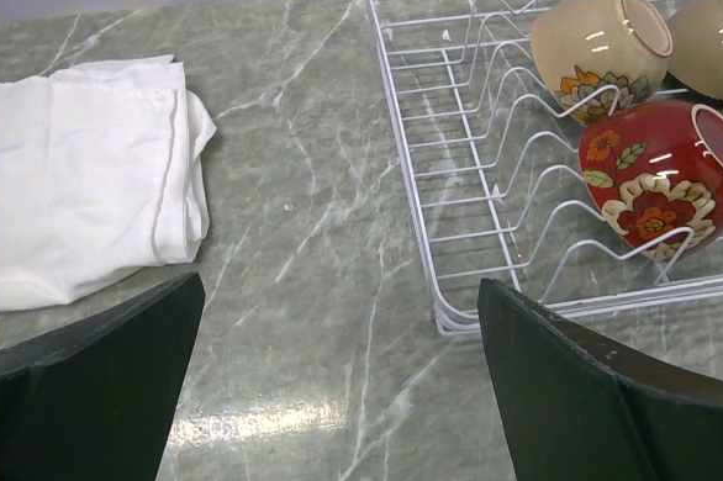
By how much should the gripper move forward to bring its tips level with the rack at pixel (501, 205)?
=> 19.7 cm
Is the white cloth at pixel (84, 184) less than 50 cm from the gripper's fingertips? (yes/no)
=> yes
how much left or right till im lined up with the rack
=> right by 12.4 cm
